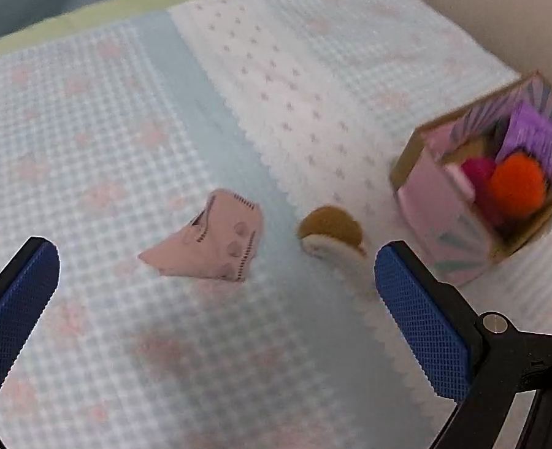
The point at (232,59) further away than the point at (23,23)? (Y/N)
N
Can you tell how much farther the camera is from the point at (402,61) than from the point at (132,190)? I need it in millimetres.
approximately 158 mm
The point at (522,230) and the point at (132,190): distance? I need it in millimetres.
approximately 450 mm
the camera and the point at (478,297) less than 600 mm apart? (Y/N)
Y
